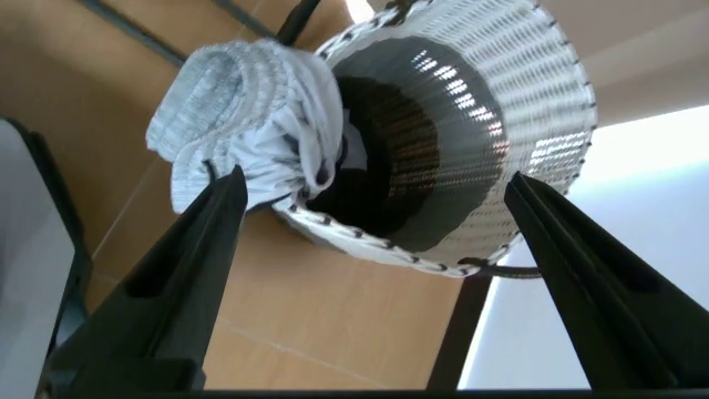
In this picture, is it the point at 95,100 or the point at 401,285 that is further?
the point at 401,285

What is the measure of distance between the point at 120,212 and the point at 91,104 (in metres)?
0.185

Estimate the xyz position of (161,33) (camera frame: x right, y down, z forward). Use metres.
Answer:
(-0.346, -0.300, 0.636)

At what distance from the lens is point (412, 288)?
89.2 centimetres

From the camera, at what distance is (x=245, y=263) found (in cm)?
70.8

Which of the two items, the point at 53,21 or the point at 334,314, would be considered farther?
the point at 334,314

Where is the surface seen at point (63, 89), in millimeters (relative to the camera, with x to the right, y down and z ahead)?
(-470, -181, 572)

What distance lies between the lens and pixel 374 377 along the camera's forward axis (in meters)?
0.850

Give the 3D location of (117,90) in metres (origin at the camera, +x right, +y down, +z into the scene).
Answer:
(-0.404, -0.190, 0.607)

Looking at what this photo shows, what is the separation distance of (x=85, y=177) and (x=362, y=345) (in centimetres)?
64.5

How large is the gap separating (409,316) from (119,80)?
78.1 cm

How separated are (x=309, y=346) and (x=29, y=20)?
0.753 m

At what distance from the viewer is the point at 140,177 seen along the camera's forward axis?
62.6 centimetres

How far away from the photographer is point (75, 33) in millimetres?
572

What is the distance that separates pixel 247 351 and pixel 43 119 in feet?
1.769

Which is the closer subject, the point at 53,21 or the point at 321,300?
the point at 53,21

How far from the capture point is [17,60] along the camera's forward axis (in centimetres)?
54.6

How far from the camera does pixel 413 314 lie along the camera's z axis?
895 millimetres

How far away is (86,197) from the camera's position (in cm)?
59.6

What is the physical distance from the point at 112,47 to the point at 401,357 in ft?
2.879

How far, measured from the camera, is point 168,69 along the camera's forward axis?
0.645m
